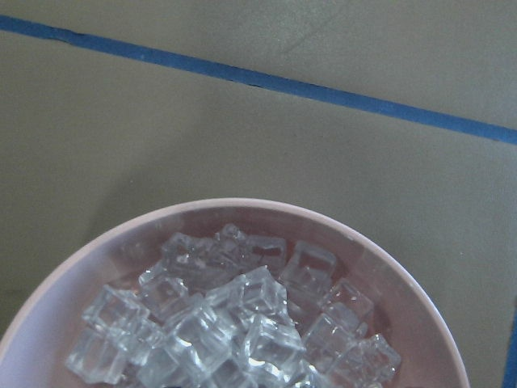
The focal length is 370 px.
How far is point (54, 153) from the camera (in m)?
0.248
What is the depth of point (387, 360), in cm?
19.9
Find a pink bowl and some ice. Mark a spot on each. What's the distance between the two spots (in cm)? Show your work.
Pink bowl: pixel (38, 339), depth ≈ 16.6 cm
Ice: pixel (95, 360), depth ≈ 19.4 cm
Offset in the image plane ≈ 2.5 cm
Depth offset = 19.4 − 16.6 = 2.8 cm
Distance = √(offset in the image plane² + depth offset²) = √(2.5² + 2.8²) = 3.8 cm
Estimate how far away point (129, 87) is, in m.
0.251
